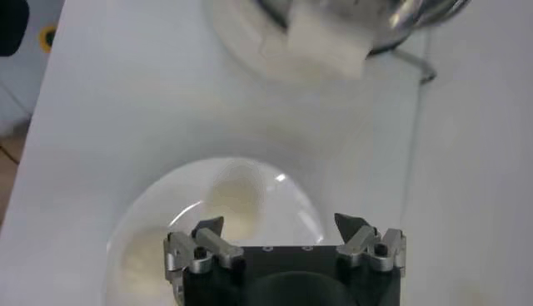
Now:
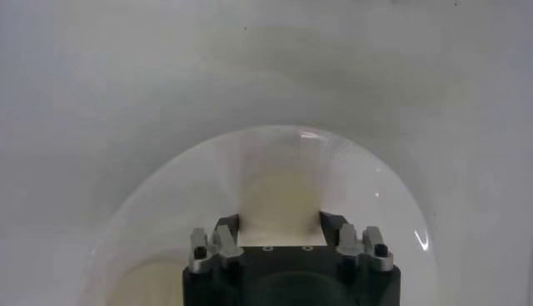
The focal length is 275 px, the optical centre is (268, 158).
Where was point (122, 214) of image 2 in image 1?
[141, 198]
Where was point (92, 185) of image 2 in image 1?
[120, 180]
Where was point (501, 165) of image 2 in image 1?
[379, 193]
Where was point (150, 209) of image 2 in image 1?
[157, 197]
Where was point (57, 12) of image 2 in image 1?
[115, 77]
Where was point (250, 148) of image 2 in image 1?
[220, 167]
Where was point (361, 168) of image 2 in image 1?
[285, 185]
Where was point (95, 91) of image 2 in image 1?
[130, 124]
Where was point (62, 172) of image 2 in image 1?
[104, 170]
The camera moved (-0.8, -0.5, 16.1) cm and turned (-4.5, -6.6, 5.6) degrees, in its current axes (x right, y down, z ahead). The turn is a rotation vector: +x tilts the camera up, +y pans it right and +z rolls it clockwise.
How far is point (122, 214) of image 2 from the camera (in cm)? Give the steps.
Same point in image 1: (141, 198)
Lens distortion: small
Without the rotation = (141, 198) rotated by (4.5, 6.6, -5.6) degrees = (182, 185)
Disparity in x = 182 − 122 = 60 px
Pixels from centre = 182 − 268 = -86 px
Depth = (focal length × move right − pixels from centre × move ahead) / disparity = (275 × (-0.8) − (-86) × 16.1) / 60 = (-220 − (-1384.6)) / 60 = 1164.6 / 60 = 19.4 cm
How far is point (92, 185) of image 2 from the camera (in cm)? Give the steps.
Same point in image 1: (120, 180)
Lens distortion: small
Without the rotation = (120, 180) rotated by (4.5, 6.6, -5.6) degrees = (161, 170)
Disparity in x = 161 − 92 = 69 px
Pixels from centre = 161 − 268 = -107 px
Depth = (focal length × move right − pixels from centre × move ahead) / disparity = (275 × (-0.8) − (-107) × 16.1) / 69 = (-220 − (-1722.7)) / 69 = 1502.7 / 69 = 21.8 cm
